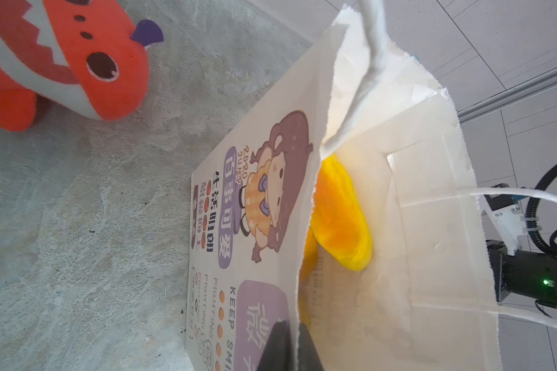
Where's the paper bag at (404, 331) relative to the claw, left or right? Right.
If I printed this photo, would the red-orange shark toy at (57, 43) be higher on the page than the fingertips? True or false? True.
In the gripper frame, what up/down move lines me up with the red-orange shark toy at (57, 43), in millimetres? Up by 108 millimetres.
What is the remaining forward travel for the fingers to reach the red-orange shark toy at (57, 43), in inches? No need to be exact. Approximately 6 inches.
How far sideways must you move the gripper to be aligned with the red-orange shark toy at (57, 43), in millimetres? Left by 191 millimetres.
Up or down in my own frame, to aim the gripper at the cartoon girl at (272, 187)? Up.
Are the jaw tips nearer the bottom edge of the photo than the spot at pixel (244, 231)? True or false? True.
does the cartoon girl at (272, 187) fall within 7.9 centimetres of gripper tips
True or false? True.
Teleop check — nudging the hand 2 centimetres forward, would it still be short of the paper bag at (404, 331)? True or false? True.
